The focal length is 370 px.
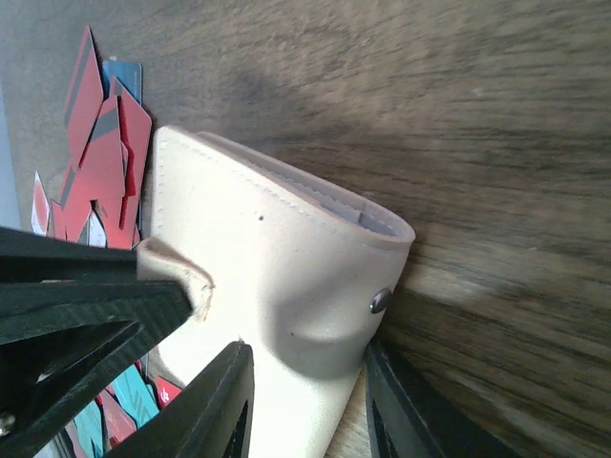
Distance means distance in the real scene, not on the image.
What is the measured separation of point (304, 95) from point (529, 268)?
0.07m

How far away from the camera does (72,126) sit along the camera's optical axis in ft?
0.87

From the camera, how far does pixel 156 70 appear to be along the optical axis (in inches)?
6.56

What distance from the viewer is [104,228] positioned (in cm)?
24.1

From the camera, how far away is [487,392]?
0.08m

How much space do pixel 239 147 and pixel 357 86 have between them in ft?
0.13

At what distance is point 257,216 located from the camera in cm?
9.3

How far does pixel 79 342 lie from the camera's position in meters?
0.13

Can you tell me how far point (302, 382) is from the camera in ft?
0.32

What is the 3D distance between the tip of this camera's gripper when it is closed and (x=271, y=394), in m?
0.02

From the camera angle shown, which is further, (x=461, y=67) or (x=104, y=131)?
(x=104, y=131)

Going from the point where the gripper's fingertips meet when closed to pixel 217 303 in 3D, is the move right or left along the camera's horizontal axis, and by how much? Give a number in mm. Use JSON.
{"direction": "left", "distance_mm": 28}

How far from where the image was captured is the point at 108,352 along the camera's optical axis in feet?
0.39

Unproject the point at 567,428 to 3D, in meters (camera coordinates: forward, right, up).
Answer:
(0.068, 0.049, -0.037)

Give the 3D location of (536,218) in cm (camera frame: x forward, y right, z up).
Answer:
(6.8, 4.2, 0.2)

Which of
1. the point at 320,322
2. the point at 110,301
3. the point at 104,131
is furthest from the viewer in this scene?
the point at 104,131

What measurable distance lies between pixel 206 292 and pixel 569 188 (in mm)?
96

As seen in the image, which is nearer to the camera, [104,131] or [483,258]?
[483,258]

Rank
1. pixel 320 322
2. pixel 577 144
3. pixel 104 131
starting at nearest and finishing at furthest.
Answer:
pixel 577 144 → pixel 320 322 → pixel 104 131

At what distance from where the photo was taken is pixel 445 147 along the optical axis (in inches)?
3.06

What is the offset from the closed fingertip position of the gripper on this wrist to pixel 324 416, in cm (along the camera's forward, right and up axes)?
(0.6, 0.4, -1.7)

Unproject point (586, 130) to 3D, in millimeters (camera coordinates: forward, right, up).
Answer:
(61, 47, 16)

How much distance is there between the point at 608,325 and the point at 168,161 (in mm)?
108

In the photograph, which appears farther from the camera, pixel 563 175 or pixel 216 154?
pixel 216 154

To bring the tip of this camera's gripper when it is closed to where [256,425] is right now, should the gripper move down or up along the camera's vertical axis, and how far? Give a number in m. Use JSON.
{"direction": "down", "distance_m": 0.027}

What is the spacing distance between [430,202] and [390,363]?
0.04m

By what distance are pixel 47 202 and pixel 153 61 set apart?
27.5 centimetres
